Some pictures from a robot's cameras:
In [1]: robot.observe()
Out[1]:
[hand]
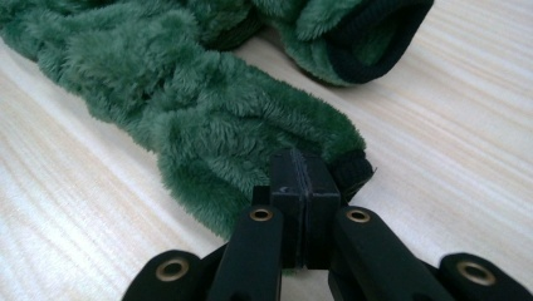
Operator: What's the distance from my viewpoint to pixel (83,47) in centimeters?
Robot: 9.8 cm.
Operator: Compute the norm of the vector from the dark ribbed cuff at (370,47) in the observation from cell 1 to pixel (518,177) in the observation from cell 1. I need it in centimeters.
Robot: 9.0 cm.
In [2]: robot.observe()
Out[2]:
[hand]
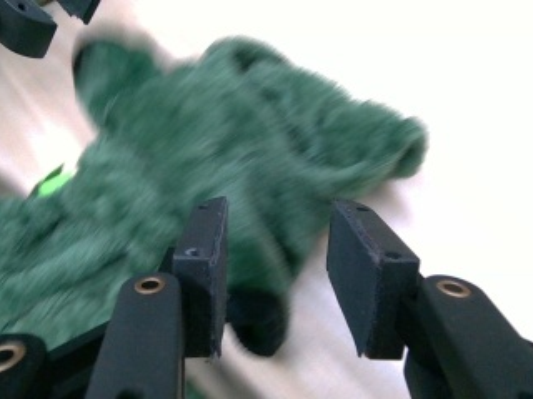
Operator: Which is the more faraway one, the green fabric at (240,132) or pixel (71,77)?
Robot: Pixel (71,77).
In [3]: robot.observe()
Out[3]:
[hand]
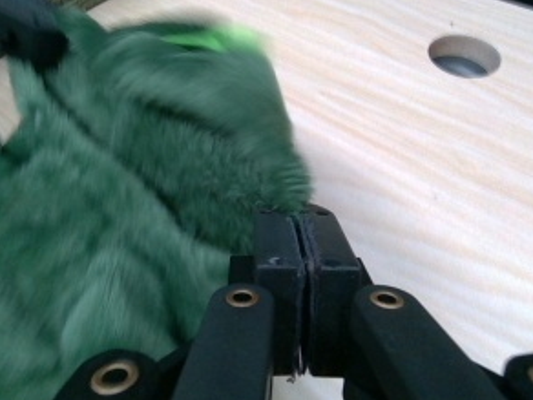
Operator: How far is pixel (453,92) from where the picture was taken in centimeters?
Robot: 27.2 cm.
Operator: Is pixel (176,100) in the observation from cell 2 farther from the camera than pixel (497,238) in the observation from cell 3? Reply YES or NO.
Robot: NO.
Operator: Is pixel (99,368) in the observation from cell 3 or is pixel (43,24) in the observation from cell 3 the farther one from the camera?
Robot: Pixel (43,24) in the observation from cell 3.
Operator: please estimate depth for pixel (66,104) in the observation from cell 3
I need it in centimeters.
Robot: 16.2 cm.
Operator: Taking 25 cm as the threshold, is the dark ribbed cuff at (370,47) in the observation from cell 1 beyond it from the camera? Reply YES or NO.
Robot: NO.
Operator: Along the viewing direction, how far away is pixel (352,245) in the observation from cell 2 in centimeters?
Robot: 8.2 cm.
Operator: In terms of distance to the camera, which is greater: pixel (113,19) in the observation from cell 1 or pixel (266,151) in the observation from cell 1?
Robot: Pixel (113,19) in the observation from cell 1.
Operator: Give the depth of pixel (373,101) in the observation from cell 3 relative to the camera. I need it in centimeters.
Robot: 26.9 cm.
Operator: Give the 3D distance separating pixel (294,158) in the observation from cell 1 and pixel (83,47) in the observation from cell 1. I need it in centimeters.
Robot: 8.5 cm.
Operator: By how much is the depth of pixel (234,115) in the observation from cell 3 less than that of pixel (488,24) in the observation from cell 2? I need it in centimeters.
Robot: 10.8 cm.
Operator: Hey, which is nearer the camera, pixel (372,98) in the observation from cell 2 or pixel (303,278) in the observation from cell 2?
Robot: Pixel (303,278) in the observation from cell 2.
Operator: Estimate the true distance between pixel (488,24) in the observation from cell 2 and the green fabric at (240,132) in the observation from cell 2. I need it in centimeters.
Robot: 21.1 cm.
